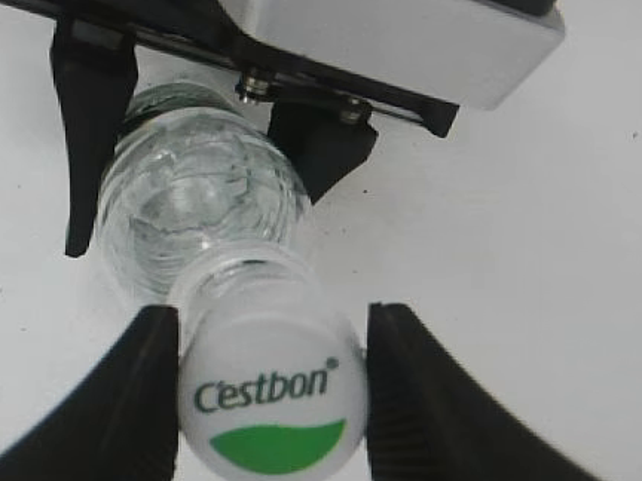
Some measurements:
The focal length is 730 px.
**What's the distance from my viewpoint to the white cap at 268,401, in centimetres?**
11.1 cm

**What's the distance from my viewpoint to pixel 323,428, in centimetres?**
11.2 cm

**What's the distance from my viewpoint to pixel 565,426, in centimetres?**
38.7 cm

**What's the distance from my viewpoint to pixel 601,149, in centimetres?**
34.7 cm

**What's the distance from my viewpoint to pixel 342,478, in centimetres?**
35.8 cm

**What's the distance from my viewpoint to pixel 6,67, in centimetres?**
26.4 cm

